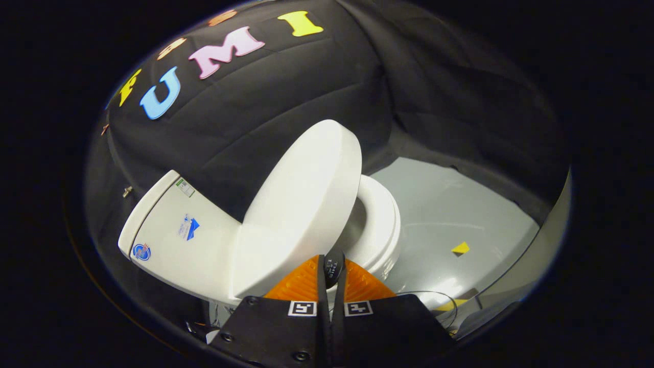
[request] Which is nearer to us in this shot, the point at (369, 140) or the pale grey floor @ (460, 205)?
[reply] the pale grey floor @ (460, 205)
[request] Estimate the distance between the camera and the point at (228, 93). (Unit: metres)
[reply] 0.527 m
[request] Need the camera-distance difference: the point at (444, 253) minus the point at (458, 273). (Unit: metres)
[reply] 0.087 m
